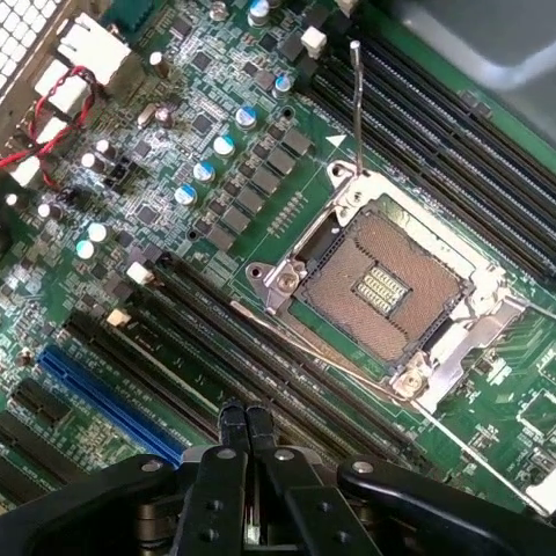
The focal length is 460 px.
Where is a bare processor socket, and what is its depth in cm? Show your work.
Location: (386, 284)
Endpoints: (347, 335), (440, 220)
Size in the image = sqrt((440 - 347)^2 + (335 - 220)^2) = 148 px
Physical size: about 6.4 cm
Depth = focal length * physical size / size in the image = 460 * 6.4 / 148 = 19.9 cm
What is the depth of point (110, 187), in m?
0.194
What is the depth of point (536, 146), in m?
0.192
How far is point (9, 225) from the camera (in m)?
0.209
